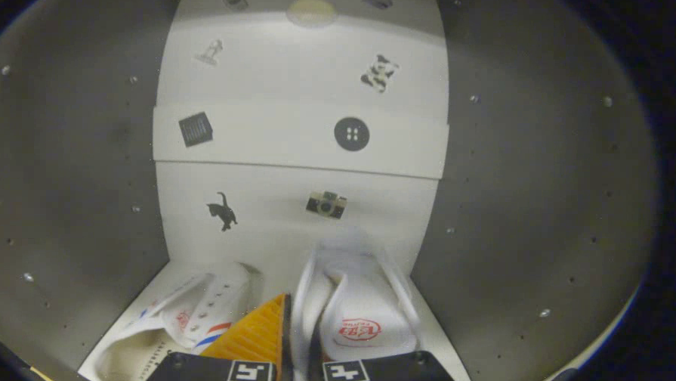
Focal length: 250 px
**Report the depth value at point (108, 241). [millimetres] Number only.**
151

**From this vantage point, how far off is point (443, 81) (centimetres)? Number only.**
26.4

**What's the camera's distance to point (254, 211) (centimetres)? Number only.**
27.4

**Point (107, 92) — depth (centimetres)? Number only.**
13.0

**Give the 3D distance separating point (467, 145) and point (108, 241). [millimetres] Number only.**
381

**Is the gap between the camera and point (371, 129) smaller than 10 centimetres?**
No

